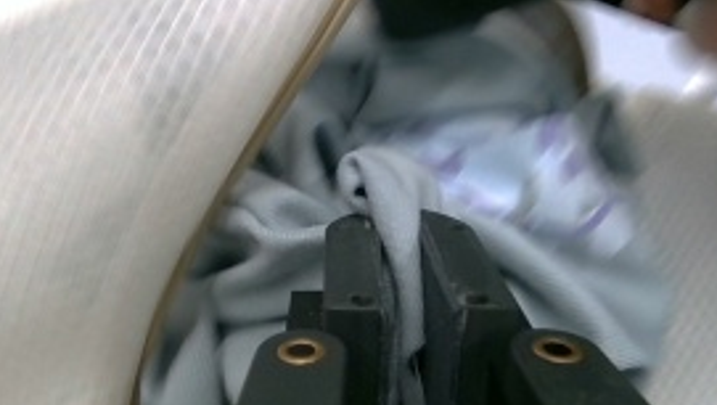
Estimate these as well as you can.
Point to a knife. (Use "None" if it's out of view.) None
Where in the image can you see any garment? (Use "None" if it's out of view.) x=392, y=197
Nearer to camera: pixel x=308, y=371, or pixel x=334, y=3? Pixel x=308, y=371.
